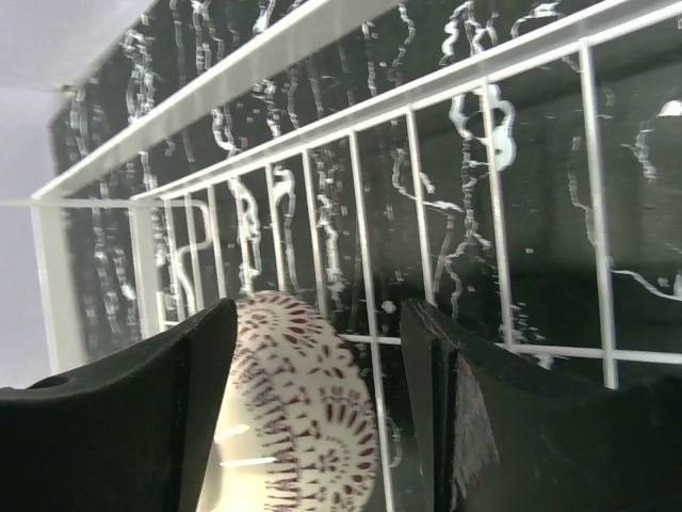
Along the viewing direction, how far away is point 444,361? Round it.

4 inches.

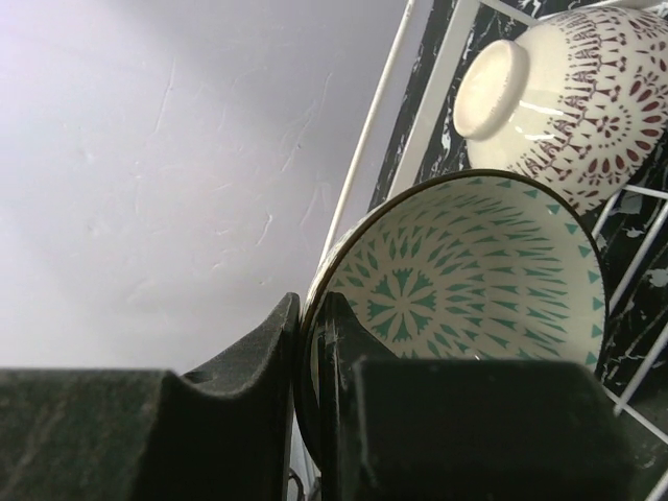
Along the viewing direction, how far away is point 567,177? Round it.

7 inches.

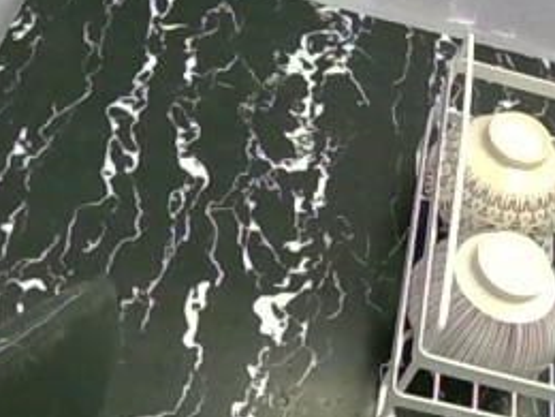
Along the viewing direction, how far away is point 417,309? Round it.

21 inches.

